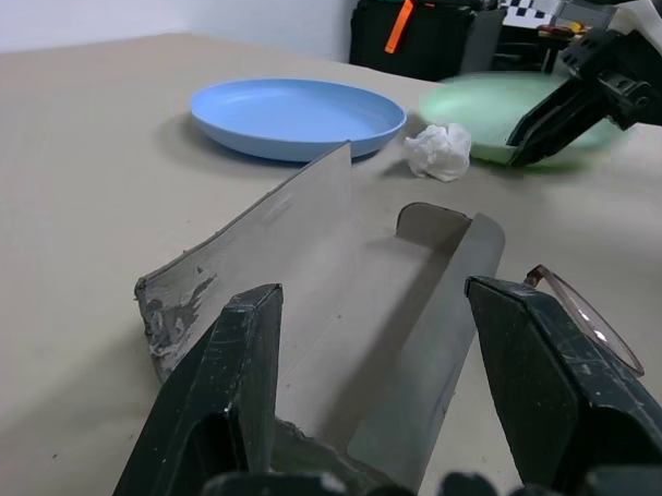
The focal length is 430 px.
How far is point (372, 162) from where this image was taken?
1.090ft

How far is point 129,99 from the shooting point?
0.405 m

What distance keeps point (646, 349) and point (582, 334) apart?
157 millimetres

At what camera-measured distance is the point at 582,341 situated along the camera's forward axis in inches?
2.71

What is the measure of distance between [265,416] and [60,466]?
0.308 ft

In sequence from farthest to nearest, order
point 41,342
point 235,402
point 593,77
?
point 593,77, point 41,342, point 235,402

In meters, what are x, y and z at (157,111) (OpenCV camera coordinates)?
(-0.156, -0.123, 0.383)

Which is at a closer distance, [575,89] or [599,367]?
[599,367]

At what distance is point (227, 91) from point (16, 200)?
235 millimetres

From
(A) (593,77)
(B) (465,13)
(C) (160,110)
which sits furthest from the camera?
(B) (465,13)

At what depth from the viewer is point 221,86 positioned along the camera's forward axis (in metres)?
0.416

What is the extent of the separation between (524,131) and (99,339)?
32.2 cm

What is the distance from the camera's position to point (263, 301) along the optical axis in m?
0.087

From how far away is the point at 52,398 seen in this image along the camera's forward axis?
0.479 feet

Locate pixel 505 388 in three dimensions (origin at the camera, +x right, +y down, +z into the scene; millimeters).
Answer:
(34, 28, 84)

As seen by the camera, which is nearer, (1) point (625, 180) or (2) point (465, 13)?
(1) point (625, 180)

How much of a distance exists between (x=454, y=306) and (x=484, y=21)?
113.0 centimetres

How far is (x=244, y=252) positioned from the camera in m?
0.159

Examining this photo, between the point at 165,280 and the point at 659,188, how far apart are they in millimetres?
387

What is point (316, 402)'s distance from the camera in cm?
15.3

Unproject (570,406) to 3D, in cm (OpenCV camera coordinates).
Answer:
(3.5, 2.3, 6.2)

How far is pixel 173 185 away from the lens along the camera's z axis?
272mm
